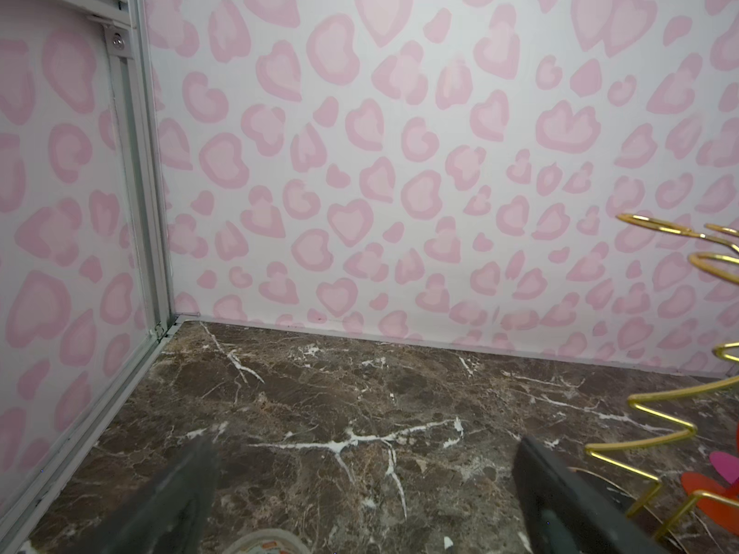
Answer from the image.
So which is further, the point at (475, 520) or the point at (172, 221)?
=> The point at (172, 221) is farther.
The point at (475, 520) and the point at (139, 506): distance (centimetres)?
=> About 36.7 centimeters, straight-line.
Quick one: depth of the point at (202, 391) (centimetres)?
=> About 39.8 centimeters from the camera.
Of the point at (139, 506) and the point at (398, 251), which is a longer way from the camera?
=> the point at (398, 251)
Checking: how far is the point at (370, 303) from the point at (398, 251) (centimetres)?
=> Straight line: 10.4 centimeters.
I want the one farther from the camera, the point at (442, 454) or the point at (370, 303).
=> The point at (370, 303) is farther.
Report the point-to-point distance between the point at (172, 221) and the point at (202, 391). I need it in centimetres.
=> Somewhere around 24.9 centimeters.
